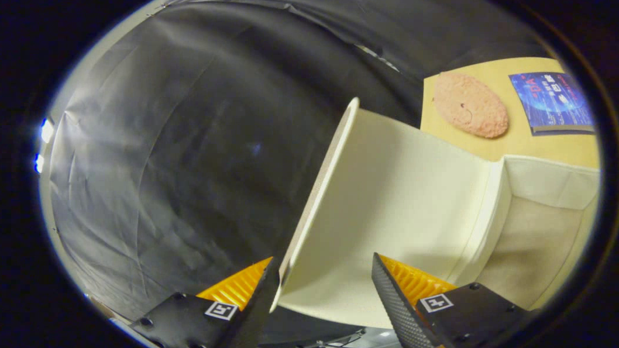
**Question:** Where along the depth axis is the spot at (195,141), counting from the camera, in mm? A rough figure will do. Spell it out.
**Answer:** four hundred twenty-one millimetres

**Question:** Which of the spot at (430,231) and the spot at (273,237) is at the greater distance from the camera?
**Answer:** the spot at (273,237)

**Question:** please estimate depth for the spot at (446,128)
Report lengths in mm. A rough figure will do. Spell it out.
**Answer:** three hundred ninety-four millimetres

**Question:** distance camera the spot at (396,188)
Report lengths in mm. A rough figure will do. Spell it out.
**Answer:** one hundred forty millimetres

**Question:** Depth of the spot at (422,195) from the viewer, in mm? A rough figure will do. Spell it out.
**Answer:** one hundred thirty-eight millimetres

